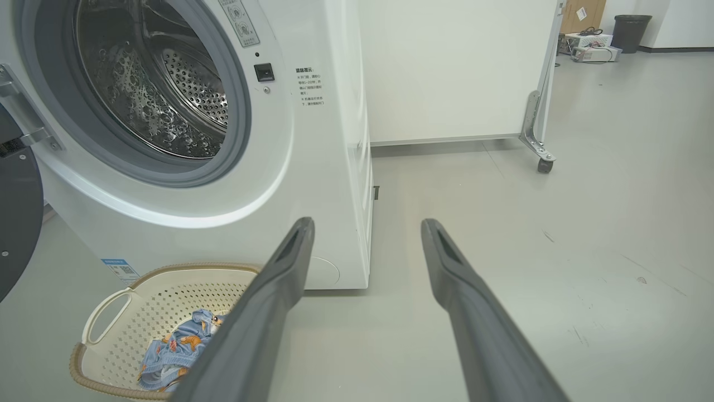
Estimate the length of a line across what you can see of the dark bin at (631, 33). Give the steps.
True span ≈ 24.3 cm
Opposite edges: (613, 31), (643, 35)
Span in the image = √((643 - 613)² + (35 - 31)²) = 30 px
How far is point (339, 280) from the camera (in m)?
0.545
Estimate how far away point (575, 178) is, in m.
0.828
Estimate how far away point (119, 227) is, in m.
0.490
